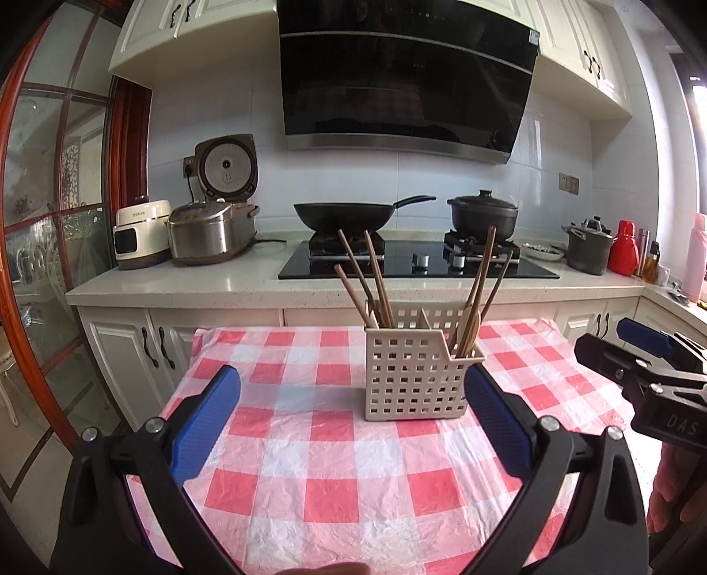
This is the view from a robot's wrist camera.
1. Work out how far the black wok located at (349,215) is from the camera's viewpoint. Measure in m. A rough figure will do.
Roughly 0.70 meters from the viewpoint.
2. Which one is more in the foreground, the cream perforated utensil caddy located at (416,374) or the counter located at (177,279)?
the cream perforated utensil caddy
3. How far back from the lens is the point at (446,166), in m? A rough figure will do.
Around 1.03 meters.
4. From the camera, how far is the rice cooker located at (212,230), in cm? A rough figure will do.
I'd estimate 71 centimeters.
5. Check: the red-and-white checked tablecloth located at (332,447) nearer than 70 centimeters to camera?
Yes.
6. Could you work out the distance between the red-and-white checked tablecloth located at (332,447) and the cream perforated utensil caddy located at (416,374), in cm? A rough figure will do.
Around 14 centimeters, point to point.
